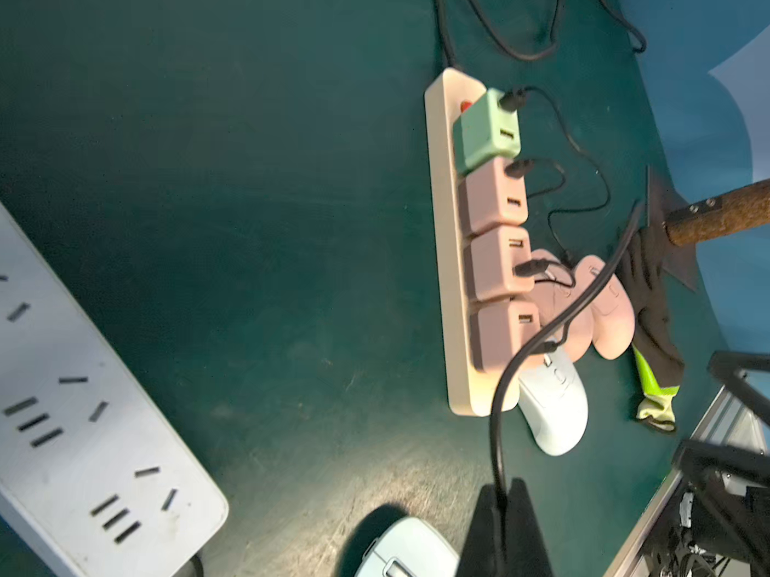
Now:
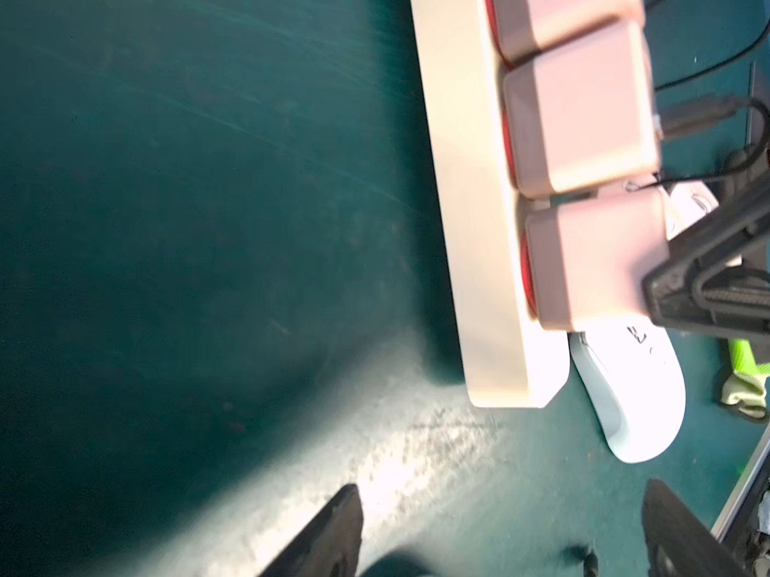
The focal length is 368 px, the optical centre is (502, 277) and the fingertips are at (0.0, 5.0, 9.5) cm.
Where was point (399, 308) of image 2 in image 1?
[395, 351]
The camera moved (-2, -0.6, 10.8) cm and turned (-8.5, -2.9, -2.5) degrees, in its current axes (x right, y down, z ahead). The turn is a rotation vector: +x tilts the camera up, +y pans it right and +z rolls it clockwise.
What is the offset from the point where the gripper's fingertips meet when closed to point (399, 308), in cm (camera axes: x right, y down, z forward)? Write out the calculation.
In image 1: (395, 351)
Lens distortion: small, but non-square pixels can throw off triangulation
Depth by eye ≈ 14.7 cm
Right of the camera = (x − centre x) × depth / focal length = (399 − 502) × 14.7 / 368 = -4.1 cm
Down from the camera = (y − centre y) × depth / focal length = (308 − 277) × 14.7 / 368 = 1.2 cm
From the fingertips = (right, down, depth) − fingertips = (-4.1, 1.2, 14.7) − (0.0, 5.0, 9.5) = (-4.1, -3.8, 5.2) cm
Between the fingers? no
